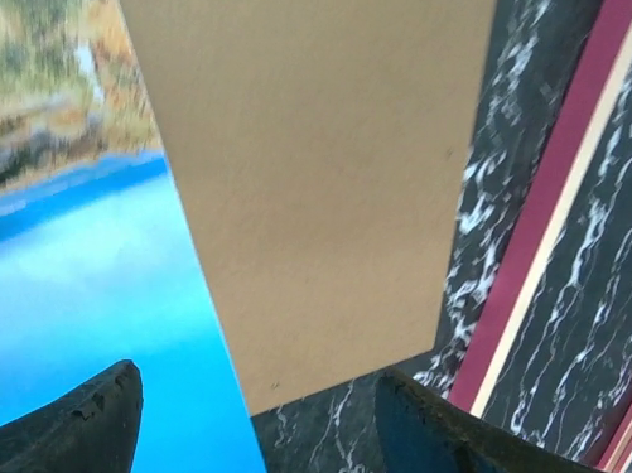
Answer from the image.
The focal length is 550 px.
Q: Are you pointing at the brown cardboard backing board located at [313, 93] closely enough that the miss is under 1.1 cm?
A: no
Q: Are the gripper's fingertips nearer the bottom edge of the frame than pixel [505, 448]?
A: no
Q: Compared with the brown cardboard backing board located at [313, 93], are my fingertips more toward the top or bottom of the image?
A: bottom
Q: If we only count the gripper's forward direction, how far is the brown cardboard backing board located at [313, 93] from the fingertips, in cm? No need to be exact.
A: 12 cm
